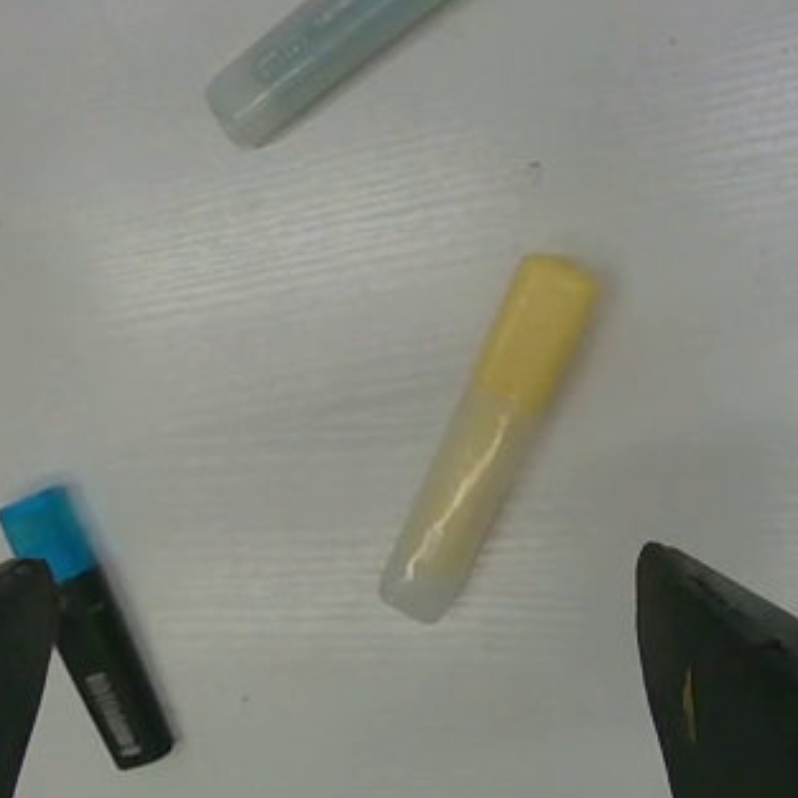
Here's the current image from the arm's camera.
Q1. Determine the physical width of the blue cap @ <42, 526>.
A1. 2.5 cm

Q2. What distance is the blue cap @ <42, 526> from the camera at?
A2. 35.0 cm

